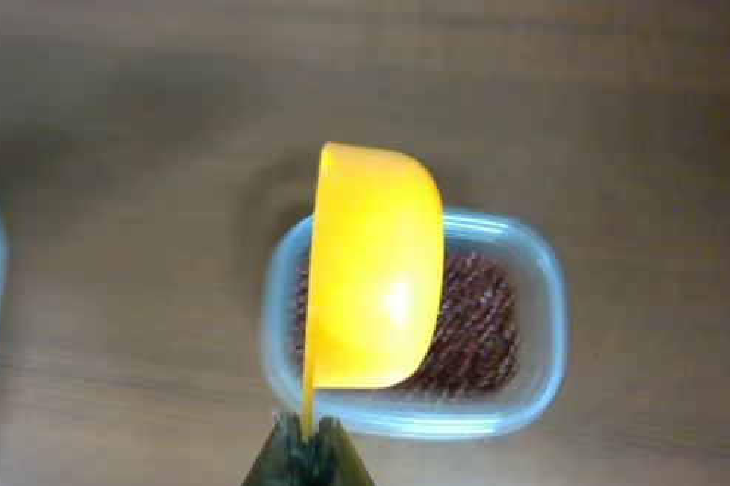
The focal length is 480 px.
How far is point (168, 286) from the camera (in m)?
0.338
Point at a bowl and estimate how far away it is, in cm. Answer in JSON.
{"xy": [487, 234], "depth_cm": 27.3}
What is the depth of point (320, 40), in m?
0.378
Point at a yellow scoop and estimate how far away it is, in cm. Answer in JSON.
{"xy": [376, 255], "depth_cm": 10.4}
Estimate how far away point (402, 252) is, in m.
0.105
